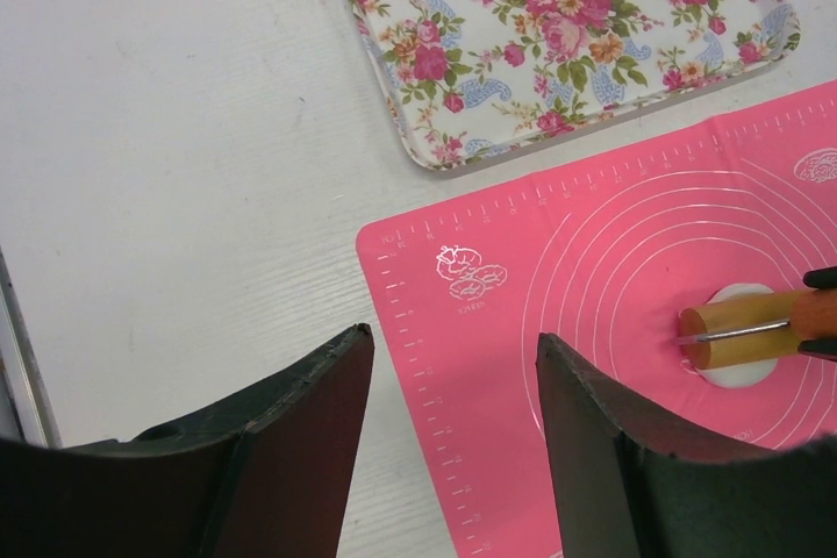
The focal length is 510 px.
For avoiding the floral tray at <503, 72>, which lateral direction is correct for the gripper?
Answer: left
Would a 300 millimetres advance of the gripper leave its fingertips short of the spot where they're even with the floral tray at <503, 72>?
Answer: No.
